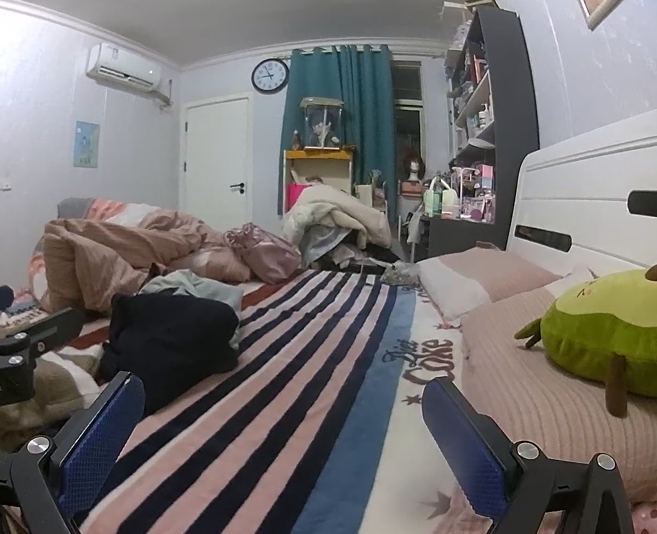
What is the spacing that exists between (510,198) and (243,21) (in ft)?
8.917

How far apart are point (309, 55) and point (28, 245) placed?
308.5 cm

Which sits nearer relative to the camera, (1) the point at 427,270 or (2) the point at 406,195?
(1) the point at 427,270

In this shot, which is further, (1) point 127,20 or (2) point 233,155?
(2) point 233,155

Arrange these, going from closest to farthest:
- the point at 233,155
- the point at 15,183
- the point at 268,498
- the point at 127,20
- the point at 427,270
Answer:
the point at 268,498, the point at 427,270, the point at 15,183, the point at 127,20, the point at 233,155

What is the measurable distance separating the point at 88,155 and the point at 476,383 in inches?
121.52

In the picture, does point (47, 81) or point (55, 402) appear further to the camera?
point (47, 81)

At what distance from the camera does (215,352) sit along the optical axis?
55.9 cm

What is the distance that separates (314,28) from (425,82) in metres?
1.182

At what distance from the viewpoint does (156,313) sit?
574mm

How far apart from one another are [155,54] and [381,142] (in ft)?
8.468

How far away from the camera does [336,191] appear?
209.7 centimetres

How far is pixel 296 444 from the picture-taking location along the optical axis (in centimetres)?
39.6

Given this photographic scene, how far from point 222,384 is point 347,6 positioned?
298.8cm

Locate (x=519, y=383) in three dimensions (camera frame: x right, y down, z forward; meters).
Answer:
(0.292, 0.166, 0.415)

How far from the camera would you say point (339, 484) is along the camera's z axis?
328 millimetres

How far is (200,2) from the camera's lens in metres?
1.983

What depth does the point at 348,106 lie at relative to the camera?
9.435ft

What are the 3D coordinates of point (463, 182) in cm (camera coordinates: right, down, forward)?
(96.5, -59.6, 216.4)

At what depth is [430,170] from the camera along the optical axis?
9.693 feet

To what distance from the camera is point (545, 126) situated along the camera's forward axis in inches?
48.52

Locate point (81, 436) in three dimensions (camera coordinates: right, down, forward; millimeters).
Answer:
(-67, 48, 64)

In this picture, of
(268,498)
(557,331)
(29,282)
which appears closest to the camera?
(268,498)
